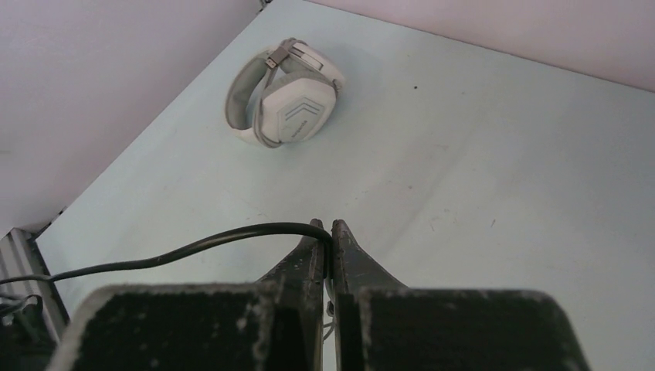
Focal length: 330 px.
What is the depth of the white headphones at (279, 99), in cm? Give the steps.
Actual size ≈ 16.0 cm
Edges: (250, 142), (314, 50)
Size in pixels = √((314 - 250)² + (142 - 50)²) = 112 px
Depth = focal length · actual size / size in pixels = 330 · 16.0 / 112 = 47.1 cm
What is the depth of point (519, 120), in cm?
42.1
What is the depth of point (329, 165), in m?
0.481
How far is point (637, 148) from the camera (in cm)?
36.2
